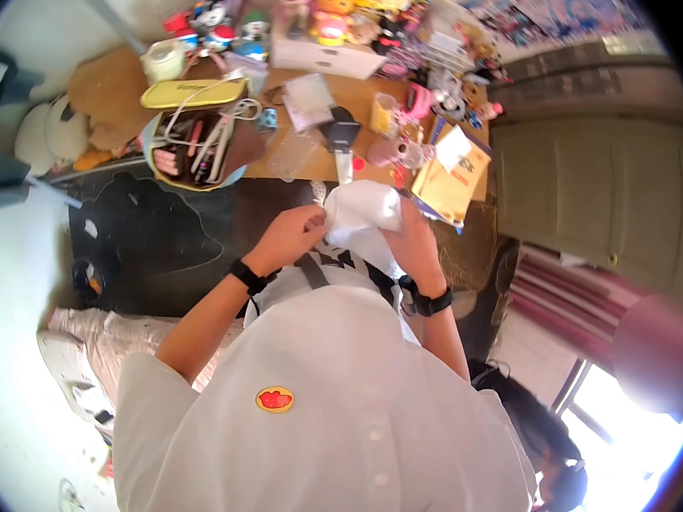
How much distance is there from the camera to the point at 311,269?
18.90 inches

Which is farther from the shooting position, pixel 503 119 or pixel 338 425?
pixel 503 119

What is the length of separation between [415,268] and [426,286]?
0.114ft

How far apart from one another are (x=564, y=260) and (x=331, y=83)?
5.408 ft

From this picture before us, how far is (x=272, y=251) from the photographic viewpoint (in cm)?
38.9

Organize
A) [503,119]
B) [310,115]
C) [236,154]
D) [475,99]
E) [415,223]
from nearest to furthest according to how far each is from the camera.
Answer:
[415,223]
[236,154]
[310,115]
[475,99]
[503,119]

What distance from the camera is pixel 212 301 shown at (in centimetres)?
34.8

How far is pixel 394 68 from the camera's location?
20.85 inches

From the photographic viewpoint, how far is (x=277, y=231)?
0.390 metres

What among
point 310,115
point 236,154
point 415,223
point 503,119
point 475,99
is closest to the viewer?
point 415,223

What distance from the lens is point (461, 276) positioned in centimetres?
176.7

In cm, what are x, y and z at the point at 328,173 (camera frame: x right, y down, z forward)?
(-2.9, -20.4, 62.8)

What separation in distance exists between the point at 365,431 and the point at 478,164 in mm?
806

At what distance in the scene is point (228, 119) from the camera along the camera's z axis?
44.9 cm

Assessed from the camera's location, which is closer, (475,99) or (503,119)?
(475,99)

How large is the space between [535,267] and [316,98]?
1875 mm

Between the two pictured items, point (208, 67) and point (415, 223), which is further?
point (208, 67)

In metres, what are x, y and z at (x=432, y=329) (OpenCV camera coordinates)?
(0.149, 0.119, 0.397)

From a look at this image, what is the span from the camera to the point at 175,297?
1.253 meters

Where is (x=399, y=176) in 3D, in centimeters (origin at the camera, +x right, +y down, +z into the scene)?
(16.2, -21.7, 68.6)

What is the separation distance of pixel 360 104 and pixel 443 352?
59.1 cm

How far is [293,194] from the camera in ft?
2.766

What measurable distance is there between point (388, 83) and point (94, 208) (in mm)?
1576
